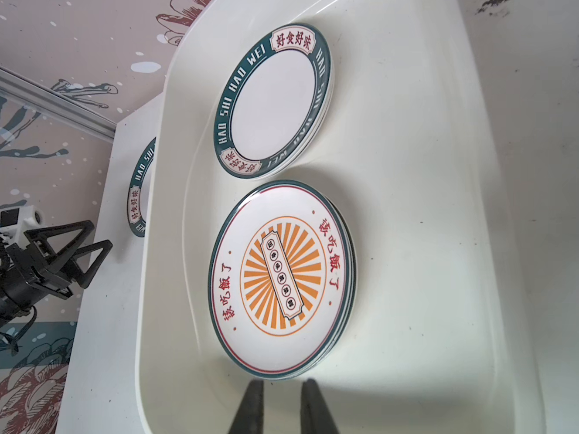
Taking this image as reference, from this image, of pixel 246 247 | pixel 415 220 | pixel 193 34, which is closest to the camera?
pixel 415 220

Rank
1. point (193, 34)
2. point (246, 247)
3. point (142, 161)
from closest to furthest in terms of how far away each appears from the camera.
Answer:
point (246, 247) → point (193, 34) → point (142, 161)

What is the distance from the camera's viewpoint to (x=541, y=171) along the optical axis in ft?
0.68

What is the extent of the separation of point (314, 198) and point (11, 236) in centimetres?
45.0

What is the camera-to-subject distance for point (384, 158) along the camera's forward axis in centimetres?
27.4

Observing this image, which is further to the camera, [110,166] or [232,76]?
[110,166]

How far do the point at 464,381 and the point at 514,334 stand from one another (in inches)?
3.86

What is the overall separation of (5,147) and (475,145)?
847 mm

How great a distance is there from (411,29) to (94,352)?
68.3cm

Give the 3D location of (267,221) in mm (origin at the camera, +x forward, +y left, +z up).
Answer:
(325, 25, -5)

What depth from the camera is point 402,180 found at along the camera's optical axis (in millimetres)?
260

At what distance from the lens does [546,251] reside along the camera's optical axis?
7.66 inches

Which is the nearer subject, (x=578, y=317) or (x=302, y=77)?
(x=578, y=317)

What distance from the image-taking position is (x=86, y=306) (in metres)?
0.61

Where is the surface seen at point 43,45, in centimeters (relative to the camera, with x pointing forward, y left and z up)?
(54.2, 45.9, 29.9)

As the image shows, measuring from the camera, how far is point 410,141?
0.26 m

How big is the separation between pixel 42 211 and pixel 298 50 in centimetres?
67.2

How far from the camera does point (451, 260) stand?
22.3cm

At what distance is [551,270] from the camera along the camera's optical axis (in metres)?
0.19

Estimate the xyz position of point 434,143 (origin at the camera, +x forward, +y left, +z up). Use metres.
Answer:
(0.252, -0.121, 0.057)

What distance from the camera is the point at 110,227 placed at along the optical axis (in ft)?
2.04

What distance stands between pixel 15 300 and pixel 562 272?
58.5 cm

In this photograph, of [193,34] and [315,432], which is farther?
[193,34]
